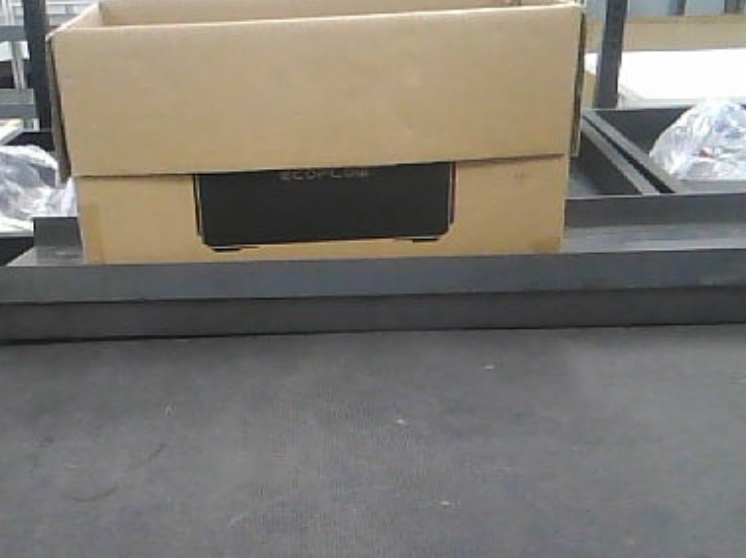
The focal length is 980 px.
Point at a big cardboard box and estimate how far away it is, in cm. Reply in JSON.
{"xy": [350, 121], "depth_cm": 85.8}
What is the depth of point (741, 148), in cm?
156.4
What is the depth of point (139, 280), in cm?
90.1
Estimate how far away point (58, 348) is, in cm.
93.3
